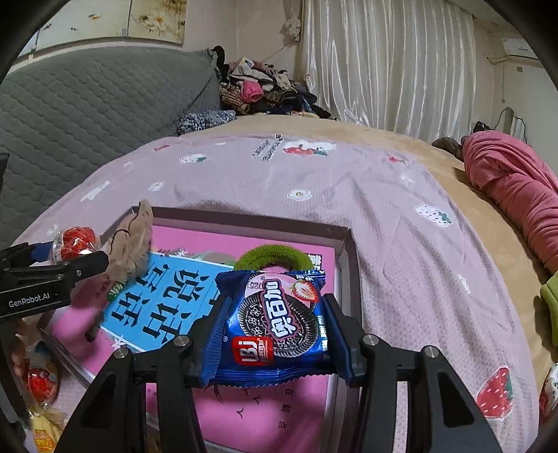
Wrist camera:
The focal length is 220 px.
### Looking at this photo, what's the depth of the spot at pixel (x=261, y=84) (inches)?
52.1 inches.

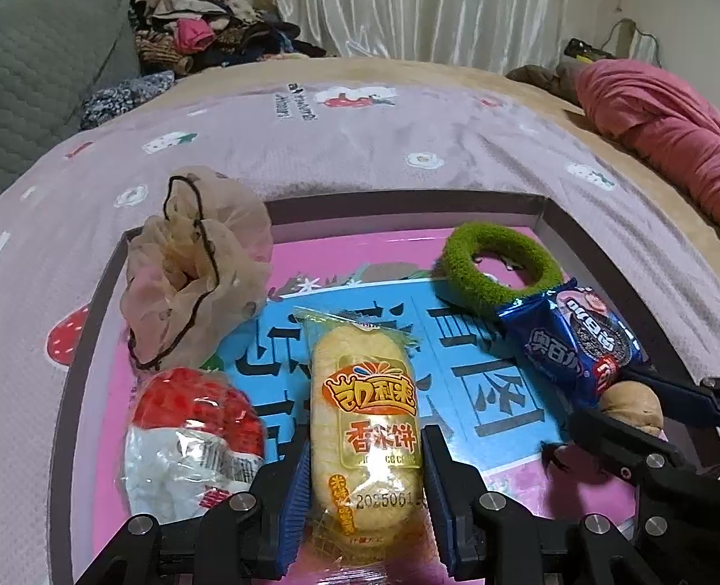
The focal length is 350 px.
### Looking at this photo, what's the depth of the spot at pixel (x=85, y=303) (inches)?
7.2 inches.

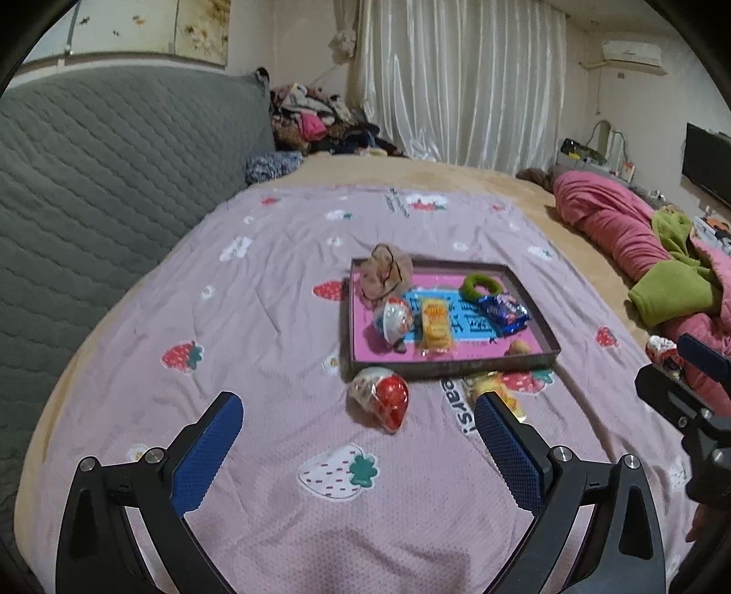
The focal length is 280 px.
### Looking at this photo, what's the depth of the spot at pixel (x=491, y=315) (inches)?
16.1 inches.

